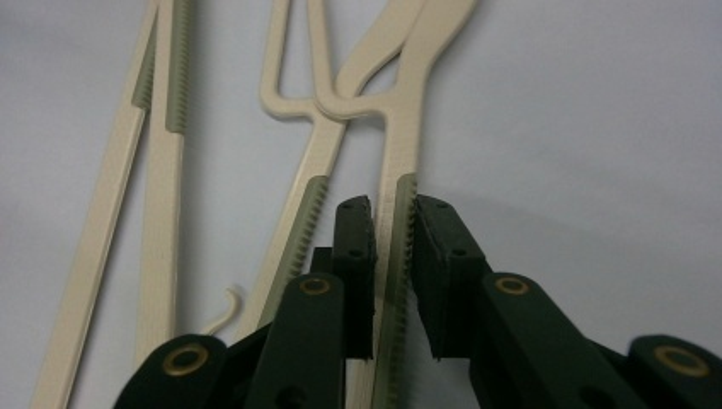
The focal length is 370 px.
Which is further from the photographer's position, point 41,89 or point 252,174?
point 41,89

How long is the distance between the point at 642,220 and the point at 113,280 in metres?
0.164

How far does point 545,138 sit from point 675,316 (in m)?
0.057

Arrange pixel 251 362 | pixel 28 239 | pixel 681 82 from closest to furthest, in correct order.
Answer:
pixel 251 362 < pixel 681 82 < pixel 28 239

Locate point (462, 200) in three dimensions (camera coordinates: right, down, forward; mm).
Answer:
(31, -1, 111)

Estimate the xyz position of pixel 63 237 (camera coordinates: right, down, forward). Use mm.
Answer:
(-106, 12, 132)

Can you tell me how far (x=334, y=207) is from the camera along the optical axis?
0.099 m

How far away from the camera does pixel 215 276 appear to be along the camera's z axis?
11.8 centimetres

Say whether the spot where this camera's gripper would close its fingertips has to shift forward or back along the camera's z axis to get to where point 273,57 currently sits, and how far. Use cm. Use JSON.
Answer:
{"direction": "forward", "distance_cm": 2.4}

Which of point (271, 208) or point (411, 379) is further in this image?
point (271, 208)

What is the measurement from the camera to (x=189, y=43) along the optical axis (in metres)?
0.147

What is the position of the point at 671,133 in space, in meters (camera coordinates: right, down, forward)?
(0.090, -0.020, 0.106)

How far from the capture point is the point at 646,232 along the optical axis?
0.328 feet

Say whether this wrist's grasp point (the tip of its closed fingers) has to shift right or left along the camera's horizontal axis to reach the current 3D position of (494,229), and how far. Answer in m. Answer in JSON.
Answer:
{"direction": "right", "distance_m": 0.030}

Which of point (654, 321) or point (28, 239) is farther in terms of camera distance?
point (28, 239)

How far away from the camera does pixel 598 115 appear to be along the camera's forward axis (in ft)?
0.365

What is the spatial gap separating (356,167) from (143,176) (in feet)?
0.263

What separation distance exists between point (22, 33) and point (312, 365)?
210 millimetres

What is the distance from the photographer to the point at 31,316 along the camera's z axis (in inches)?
4.93

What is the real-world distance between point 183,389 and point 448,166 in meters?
0.091

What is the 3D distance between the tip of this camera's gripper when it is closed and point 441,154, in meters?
0.028

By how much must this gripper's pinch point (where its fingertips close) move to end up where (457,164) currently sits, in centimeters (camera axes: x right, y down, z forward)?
(2.1, -1.9, 0.2)

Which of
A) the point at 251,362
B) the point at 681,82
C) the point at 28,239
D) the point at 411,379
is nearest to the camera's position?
the point at 251,362

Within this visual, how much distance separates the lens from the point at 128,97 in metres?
0.140

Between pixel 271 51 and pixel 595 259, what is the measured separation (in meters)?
0.126

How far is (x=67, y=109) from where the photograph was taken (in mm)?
149

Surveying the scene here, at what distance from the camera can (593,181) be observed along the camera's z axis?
0.348 feet
